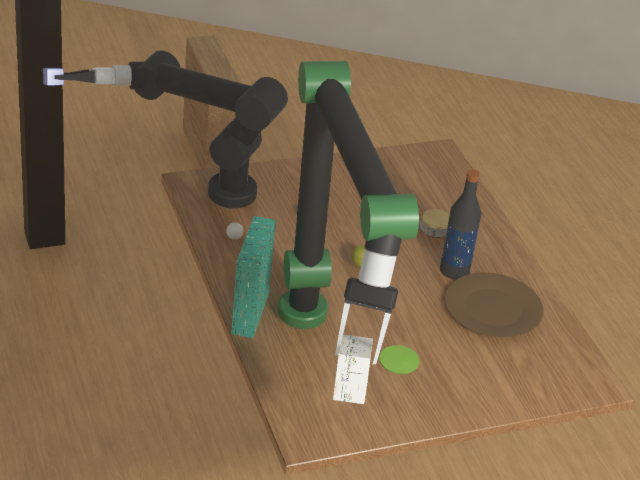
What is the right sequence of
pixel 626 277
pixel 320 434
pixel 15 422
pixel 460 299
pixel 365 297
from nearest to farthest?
1. pixel 365 297
2. pixel 320 434
3. pixel 460 299
4. pixel 15 422
5. pixel 626 277

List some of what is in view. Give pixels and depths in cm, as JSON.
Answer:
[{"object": "bottle", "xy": [462, 231], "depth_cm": 354.3}, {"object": "can", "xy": [434, 223], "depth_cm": 375.3}]

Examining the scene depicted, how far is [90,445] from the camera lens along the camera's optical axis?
14.268 feet

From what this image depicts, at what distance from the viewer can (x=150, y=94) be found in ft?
12.88

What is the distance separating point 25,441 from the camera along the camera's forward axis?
433.7 cm

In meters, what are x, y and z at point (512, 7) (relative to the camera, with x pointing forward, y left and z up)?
(6.024, -0.796, 0.961)

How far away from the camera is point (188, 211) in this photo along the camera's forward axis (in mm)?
3755

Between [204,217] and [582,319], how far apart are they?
5.858ft

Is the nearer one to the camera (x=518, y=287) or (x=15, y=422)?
(x=518, y=287)

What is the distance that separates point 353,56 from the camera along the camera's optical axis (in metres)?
6.26

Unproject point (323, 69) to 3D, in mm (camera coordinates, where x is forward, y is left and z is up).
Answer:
(3084, -7, 361)

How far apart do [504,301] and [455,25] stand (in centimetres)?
275.8

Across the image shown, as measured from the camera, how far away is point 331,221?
377.7 cm

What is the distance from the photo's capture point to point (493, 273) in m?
3.65

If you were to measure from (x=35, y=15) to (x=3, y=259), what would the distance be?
931 mm

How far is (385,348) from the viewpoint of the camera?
3.40 metres

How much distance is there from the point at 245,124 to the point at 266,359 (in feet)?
2.05

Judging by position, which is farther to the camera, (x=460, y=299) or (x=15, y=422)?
(x=15, y=422)
